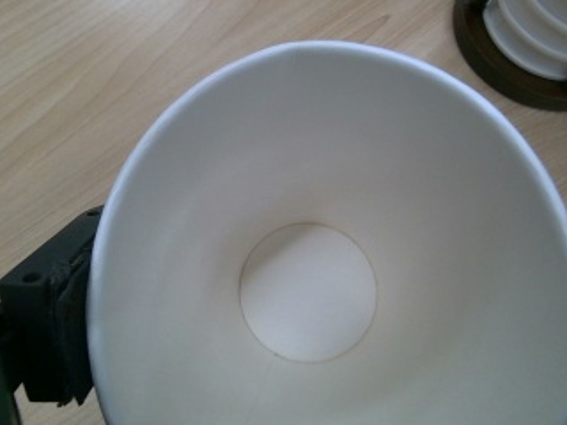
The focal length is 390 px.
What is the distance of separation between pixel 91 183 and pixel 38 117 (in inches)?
1.96

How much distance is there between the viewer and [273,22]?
0.22 meters

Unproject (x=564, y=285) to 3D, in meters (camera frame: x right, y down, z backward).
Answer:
(0.047, 0.012, -0.066)

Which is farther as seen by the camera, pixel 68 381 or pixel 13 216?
pixel 13 216

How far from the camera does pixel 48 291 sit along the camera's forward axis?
5.9 cm

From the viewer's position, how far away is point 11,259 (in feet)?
0.59

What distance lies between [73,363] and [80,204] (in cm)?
14.5

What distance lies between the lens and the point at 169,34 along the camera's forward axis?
21.7 centimetres

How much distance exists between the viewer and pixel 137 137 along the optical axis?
0.20 metres

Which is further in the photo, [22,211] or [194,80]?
[194,80]

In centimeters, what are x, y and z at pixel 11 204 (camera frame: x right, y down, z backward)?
(-13.6, -0.4, -18.6)

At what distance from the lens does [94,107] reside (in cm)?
20.2

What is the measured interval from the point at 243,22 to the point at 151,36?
0.05m

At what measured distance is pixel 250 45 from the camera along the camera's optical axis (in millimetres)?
217

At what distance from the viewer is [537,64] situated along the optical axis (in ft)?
0.65

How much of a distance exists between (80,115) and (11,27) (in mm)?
74

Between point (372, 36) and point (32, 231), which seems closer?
point (32, 231)
